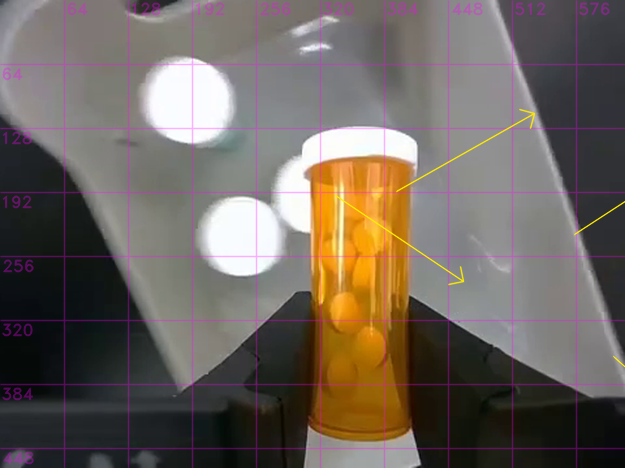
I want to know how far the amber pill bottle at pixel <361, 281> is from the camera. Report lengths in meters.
Approximately 0.087 m.

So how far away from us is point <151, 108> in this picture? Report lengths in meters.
Roughly 0.129 m from the viewpoint.

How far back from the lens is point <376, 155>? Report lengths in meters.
Somewhere near 0.089 m.

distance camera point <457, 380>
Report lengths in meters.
0.066 m from the camera.

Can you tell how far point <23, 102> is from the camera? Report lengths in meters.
Roughly 0.122 m from the viewpoint.

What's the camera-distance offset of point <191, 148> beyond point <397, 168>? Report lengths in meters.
Looks like 0.104 m.

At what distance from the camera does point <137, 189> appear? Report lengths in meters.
Depth: 0.190 m.

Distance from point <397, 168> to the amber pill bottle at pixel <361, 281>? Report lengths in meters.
0.026 m or so.

